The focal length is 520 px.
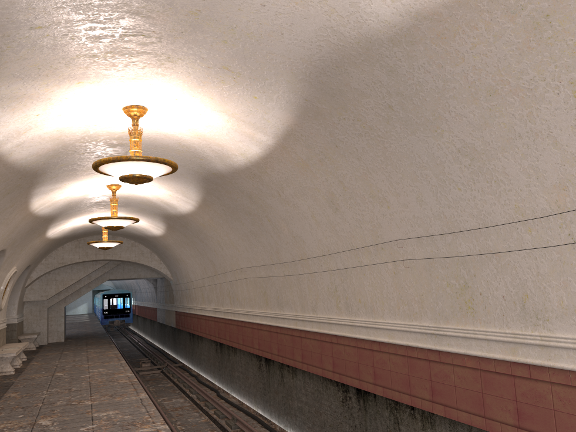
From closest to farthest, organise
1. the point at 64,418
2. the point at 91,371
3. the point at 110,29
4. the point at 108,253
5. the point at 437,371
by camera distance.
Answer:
the point at 110,29 → the point at 437,371 → the point at 64,418 → the point at 91,371 → the point at 108,253

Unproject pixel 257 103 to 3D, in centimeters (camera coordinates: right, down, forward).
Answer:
(-34, -126, 583)

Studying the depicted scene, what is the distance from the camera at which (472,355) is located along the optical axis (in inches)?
195

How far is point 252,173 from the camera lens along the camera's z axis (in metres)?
7.84

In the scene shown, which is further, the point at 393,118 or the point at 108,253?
the point at 108,253

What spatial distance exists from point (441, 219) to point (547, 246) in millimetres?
1194

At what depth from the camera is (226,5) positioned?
4180mm

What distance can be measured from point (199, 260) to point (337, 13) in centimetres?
1169

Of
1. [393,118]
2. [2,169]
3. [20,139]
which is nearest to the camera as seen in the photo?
[393,118]

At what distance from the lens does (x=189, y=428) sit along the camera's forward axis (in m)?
11.0

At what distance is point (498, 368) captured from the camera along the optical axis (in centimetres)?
469

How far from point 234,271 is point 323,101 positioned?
300 inches

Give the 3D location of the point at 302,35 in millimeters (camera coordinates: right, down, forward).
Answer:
(124, -1518, 4380)

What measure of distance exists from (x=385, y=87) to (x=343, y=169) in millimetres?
1633

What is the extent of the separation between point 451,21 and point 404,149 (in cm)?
158

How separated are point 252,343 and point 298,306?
300cm

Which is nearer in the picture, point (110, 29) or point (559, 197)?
point (559, 197)

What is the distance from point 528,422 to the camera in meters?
4.37

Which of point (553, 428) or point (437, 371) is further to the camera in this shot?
point (437, 371)

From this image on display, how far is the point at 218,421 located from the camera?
11089 millimetres

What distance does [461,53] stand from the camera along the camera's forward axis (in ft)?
12.2

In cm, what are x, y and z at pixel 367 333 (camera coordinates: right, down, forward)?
(105, 154, 681)

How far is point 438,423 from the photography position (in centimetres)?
564
